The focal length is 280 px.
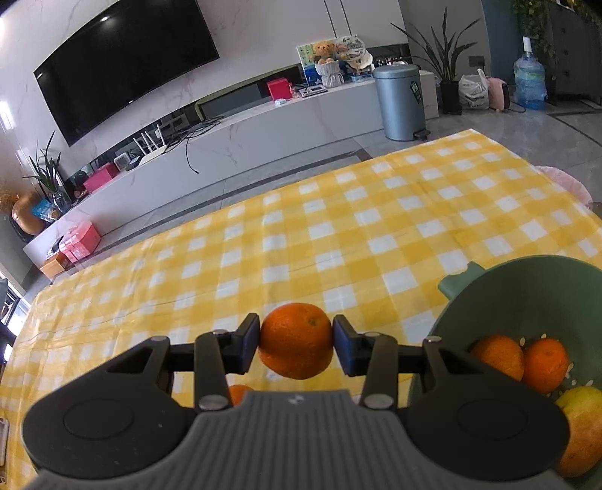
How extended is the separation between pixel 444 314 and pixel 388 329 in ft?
0.31

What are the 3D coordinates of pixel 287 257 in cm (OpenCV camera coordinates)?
(-1.3, 0.3, 33.0)

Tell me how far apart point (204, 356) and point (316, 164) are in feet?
4.56

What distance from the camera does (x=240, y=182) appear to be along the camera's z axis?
1480mm

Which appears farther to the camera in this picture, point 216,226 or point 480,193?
point 216,226

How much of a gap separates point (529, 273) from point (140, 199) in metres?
1.83

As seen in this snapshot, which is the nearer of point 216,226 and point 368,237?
point 368,237

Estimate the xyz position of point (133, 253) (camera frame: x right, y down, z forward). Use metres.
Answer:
(-0.305, -0.003, 0.459)

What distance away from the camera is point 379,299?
251 millimetres

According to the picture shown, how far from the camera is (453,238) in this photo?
273mm

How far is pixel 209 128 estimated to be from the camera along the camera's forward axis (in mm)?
1453

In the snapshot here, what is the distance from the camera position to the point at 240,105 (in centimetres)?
155.5

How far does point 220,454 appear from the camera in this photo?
4.3 centimetres

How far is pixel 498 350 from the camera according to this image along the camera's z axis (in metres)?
0.14

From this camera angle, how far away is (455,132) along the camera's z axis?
129.0 cm

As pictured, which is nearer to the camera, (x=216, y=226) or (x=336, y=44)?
(x=216, y=226)

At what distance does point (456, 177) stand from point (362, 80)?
4.443ft
